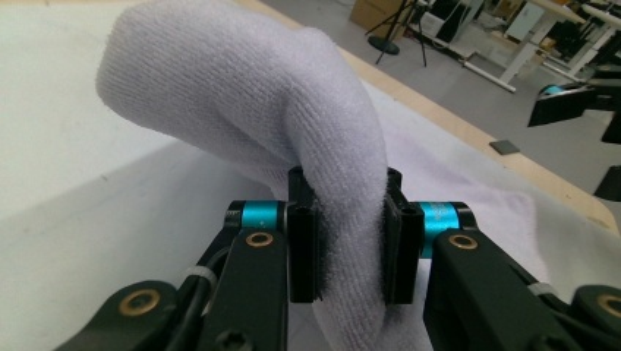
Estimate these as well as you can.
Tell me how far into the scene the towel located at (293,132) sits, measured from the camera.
About 8.9cm from the camera.
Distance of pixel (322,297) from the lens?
I'd estimate 8.6cm.
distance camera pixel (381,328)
Somewhere near 8.7cm.
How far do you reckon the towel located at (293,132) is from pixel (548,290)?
6.8cm
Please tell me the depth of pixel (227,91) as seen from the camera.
It's about 8.9cm away.
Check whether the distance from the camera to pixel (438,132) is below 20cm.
no
